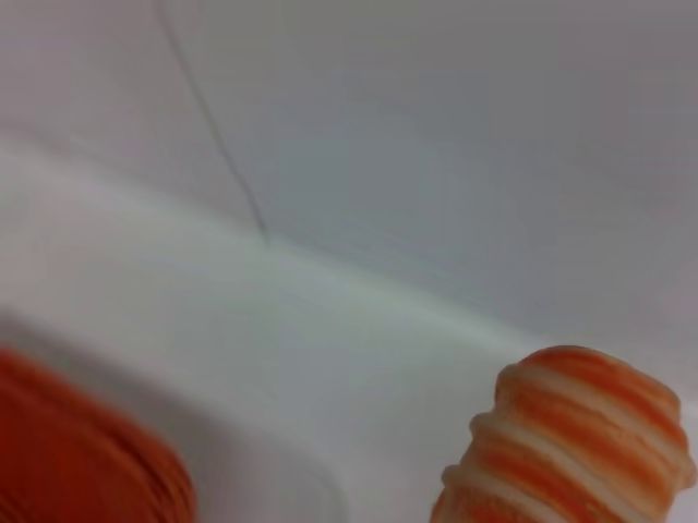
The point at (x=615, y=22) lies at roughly 21.2 cm from the camera.
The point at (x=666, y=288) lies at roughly 26.7 cm from the camera.
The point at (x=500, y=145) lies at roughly 26.4 cm from the camera.
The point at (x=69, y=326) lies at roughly 37.0 cm from the camera.
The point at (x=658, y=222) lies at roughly 24.9 cm from the camera.
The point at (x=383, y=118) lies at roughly 28.9 cm from the camera.
